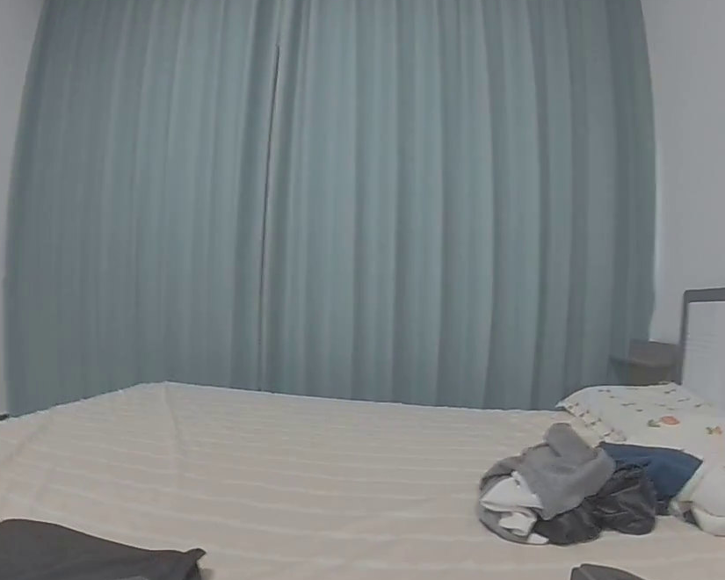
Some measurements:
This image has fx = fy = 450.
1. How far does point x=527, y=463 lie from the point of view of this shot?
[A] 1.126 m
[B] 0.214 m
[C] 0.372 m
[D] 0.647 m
D
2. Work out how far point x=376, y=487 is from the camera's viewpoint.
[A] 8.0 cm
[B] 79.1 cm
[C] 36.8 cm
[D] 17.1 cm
B
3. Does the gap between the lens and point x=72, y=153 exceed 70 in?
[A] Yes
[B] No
A
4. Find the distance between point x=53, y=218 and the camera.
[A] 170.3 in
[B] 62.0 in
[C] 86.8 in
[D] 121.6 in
C
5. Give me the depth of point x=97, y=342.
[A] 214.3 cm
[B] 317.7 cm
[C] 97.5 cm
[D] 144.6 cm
A
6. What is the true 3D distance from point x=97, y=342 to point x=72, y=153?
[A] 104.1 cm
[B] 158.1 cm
A
